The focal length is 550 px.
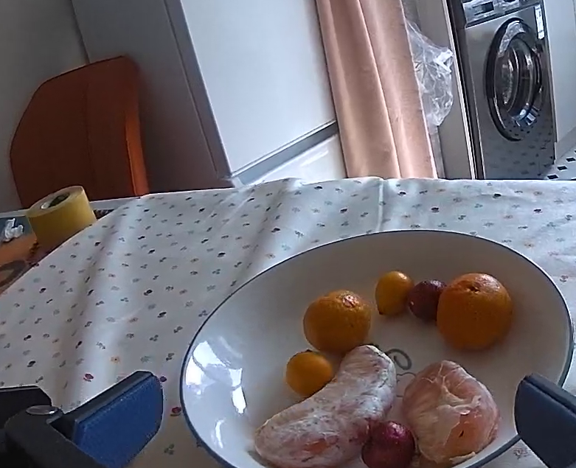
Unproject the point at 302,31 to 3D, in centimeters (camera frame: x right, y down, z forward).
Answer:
(2.8, -45.7, 118.3)

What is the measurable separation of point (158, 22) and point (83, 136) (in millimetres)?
348

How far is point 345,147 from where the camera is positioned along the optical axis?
1.32m

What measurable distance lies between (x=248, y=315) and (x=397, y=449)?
0.472ft

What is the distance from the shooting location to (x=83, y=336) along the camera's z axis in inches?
15.56

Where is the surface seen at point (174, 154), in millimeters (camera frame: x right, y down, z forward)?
(-257, -179, 1216)

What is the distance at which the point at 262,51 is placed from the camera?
1129mm

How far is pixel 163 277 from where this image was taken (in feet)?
1.56

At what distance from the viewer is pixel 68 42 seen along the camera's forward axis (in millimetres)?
1355

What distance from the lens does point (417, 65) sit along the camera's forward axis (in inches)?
54.77

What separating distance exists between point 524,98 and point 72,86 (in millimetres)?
1482

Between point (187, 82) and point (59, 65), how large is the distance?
0.52 meters

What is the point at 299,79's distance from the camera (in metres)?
1.20

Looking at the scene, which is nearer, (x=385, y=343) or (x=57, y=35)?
(x=385, y=343)

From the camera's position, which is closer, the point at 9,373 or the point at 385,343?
the point at 385,343

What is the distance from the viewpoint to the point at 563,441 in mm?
96

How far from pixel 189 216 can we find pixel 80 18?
1.02m

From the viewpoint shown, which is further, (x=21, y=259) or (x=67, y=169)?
(x=67, y=169)

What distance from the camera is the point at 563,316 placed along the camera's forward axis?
0.807ft

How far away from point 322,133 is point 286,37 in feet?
0.81

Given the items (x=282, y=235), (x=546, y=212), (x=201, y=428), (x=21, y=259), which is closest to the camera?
(x=201, y=428)

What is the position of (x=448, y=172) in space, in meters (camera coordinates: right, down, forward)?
(0.488, -0.189, 1.623)

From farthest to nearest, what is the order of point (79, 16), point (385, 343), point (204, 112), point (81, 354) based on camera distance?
point (79, 16), point (204, 112), point (81, 354), point (385, 343)
